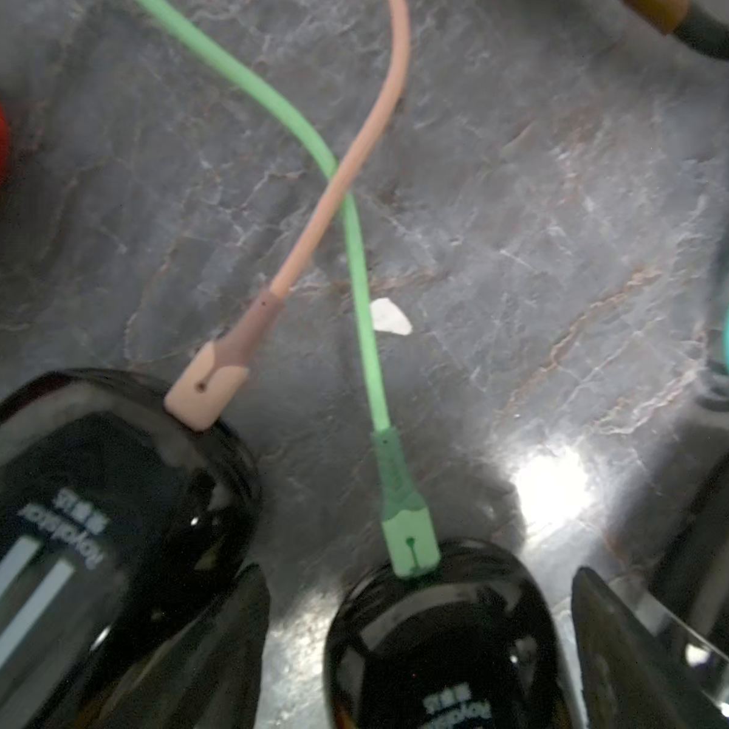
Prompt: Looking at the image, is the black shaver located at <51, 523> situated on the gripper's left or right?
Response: left

